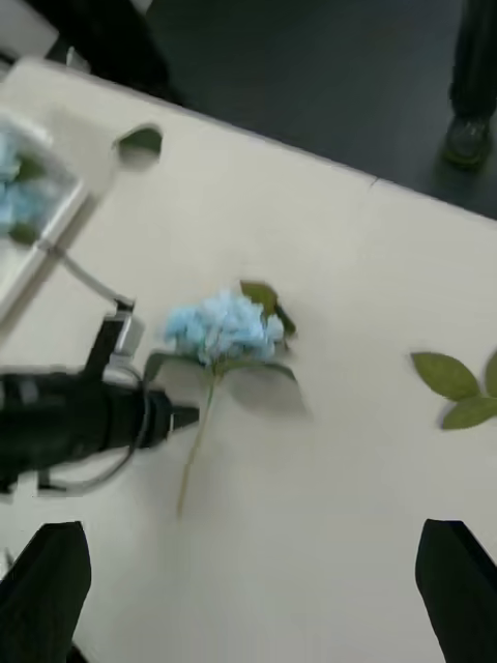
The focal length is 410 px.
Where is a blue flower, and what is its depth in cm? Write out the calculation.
Position in the image: (225, 325)
Opposite edges: (165, 331), (281, 322)
Size in pixels = sqrt((281 - 165)^2 + (331 - 322)^2) = 116 px
Real size: about 14.1 cm
Distance from the camera = focal length * real size / size in pixels = 410 * 14.1 / 116 = 49.8 cm
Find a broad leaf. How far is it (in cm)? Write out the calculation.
Position in the image: (445, 376)
Opposite edges: (422, 352), (467, 397)
Size in pixels = sqrt((467 - 422)^2 + (397 - 352)^2) = 64 px
Real size: about 6.7 cm
Distance from the camera = focal length * real size / size in pixels = 410 * 6.7 / 64 = 42.9 cm
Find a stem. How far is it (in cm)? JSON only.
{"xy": [196, 448], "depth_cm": 52.8}
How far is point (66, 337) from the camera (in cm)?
64.5
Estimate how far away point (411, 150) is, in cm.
130.7
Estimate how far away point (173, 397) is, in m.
0.56
